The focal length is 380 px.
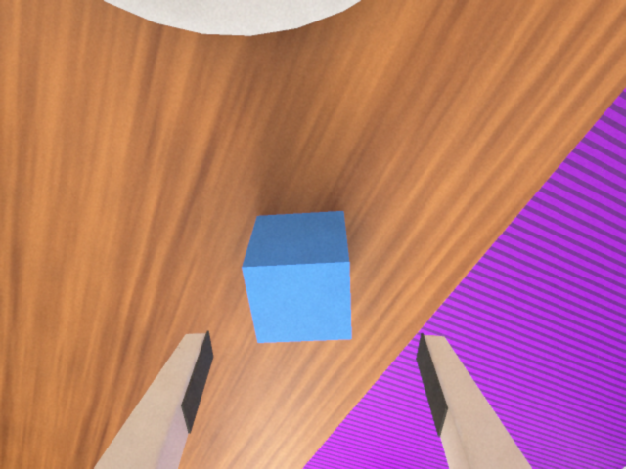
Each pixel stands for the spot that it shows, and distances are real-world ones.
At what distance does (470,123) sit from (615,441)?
1992mm

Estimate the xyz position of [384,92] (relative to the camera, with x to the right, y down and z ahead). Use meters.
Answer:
(0.023, -0.045, 0.119)

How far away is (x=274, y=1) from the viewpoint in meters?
0.10

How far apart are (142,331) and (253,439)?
96 millimetres

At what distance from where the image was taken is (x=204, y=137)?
0.13 metres

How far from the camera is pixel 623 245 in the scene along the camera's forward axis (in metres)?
1.03

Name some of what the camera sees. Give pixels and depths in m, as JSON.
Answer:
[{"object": "cube", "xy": [299, 277], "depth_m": 0.117}]

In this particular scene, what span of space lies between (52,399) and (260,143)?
0.609 ft

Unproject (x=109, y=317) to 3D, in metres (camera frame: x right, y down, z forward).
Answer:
(-0.092, 0.037, 0.171)

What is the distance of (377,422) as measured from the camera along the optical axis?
1.47m

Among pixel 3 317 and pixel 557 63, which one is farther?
pixel 3 317

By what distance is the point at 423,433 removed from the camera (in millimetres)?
1504

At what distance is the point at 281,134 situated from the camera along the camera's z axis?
127 millimetres

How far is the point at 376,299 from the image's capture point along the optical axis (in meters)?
0.16

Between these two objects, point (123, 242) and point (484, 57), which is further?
point (123, 242)

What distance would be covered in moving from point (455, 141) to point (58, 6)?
12.6 centimetres

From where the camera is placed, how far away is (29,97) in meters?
0.12
